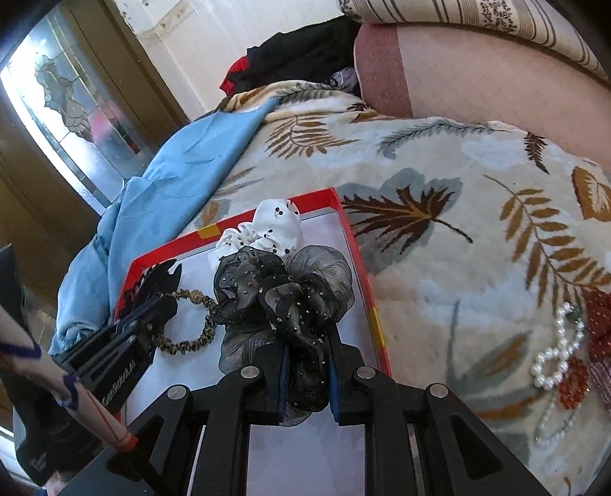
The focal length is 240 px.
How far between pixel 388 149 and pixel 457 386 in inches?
10.62

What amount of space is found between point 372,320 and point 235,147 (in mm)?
359

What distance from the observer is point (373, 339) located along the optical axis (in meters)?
0.140

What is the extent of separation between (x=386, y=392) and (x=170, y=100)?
47.55 inches

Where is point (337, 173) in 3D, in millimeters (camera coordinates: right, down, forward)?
(38, -90, 274)

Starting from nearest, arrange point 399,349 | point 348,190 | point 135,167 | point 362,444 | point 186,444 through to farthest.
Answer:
1. point 186,444
2. point 362,444
3. point 399,349
4. point 348,190
5. point 135,167

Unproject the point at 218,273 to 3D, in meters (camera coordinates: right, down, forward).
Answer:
(-0.051, 0.014, 0.133)

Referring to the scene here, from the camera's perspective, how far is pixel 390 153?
270 mm

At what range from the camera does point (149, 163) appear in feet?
2.720

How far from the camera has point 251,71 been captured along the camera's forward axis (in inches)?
20.57

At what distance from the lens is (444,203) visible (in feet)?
0.650

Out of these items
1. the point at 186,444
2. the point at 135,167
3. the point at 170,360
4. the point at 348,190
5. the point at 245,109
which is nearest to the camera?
the point at 186,444

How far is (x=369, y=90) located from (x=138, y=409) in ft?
1.947

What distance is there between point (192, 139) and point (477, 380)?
62.7 cm

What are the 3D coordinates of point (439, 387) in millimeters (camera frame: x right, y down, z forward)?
(45, 45, 60)

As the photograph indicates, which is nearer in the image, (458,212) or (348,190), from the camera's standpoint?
(458,212)

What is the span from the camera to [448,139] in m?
0.259

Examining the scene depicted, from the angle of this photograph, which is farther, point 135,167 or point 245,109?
point 135,167

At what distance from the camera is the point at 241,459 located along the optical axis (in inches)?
1.52

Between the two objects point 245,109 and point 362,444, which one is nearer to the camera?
point 362,444

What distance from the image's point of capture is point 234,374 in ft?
0.227

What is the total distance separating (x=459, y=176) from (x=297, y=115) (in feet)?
1.012

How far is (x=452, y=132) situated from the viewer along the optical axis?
268 mm
